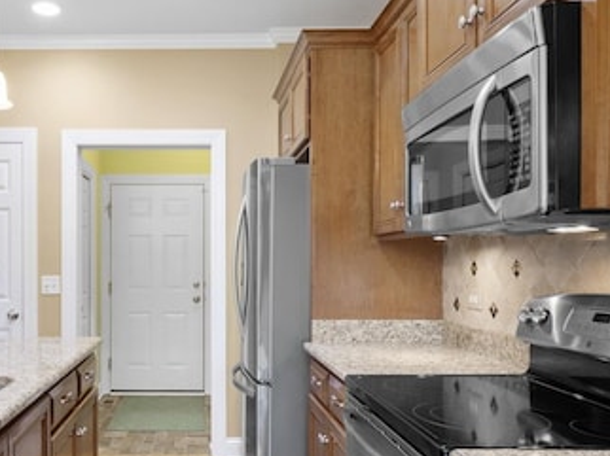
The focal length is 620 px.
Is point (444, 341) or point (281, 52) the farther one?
point (281, 52)

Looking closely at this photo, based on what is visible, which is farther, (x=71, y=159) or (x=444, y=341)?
(x=71, y=159)

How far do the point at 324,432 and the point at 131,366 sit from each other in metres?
3.42

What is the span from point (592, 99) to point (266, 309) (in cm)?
175

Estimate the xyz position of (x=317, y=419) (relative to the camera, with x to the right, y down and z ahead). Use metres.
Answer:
(0.04, 0.78, 2.53)

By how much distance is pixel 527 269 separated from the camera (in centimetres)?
222

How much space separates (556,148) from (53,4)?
2.87 m

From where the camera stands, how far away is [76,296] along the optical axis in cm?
368

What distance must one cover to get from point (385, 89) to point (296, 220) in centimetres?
65

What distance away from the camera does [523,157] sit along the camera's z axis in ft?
4.51

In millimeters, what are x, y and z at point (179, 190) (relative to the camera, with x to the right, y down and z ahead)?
(-1161, -343, 5563)

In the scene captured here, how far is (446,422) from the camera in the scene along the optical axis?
1.38 m

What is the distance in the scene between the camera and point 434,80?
191 cm

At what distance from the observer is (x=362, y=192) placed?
284 cm

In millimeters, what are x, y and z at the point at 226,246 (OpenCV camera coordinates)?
(-495, 120, 3792)

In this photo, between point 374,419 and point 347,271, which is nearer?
point 374,419

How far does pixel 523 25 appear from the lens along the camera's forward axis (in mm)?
1350

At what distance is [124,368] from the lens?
210 inches

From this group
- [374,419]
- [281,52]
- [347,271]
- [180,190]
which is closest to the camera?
[374,419]

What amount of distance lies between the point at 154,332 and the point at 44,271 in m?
1.96

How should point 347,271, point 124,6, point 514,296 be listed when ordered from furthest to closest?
point 124,6
point 347,271
point 514,296

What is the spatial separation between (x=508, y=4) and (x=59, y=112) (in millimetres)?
2932

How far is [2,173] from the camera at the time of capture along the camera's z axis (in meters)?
3.60
